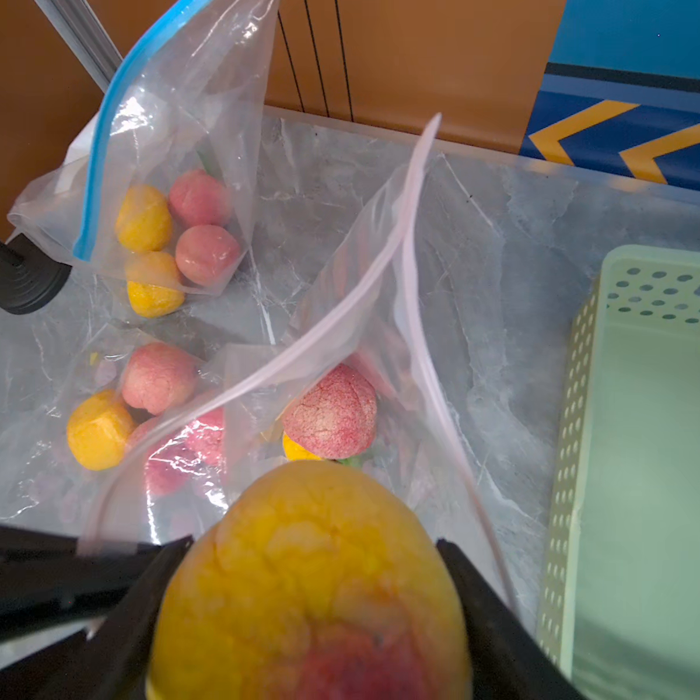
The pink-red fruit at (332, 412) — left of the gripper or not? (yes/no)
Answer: No.
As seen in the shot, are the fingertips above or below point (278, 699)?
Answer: Above.
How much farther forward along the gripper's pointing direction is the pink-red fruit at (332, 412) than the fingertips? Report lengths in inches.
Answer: 5.4in.
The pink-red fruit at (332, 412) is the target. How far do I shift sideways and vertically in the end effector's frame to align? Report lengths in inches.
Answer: Right: 0.4in and down: 2.2in.
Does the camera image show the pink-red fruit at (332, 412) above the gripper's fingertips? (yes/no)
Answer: Yes.
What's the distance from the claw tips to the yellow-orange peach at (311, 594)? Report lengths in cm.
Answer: 2.8cm.
